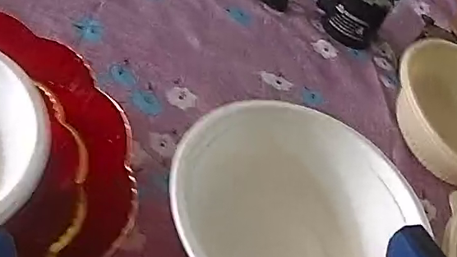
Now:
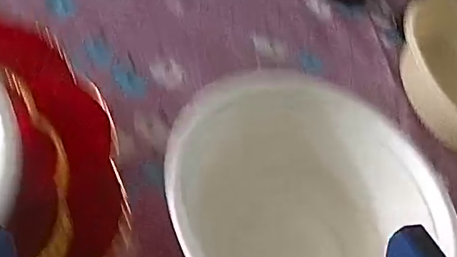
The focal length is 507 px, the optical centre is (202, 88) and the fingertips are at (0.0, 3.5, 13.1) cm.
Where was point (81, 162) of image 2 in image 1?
[100, 164]
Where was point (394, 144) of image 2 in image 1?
[381, 171]
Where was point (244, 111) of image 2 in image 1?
[246, 131]
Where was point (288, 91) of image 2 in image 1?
[286, 118]
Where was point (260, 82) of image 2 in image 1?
[261, 109]
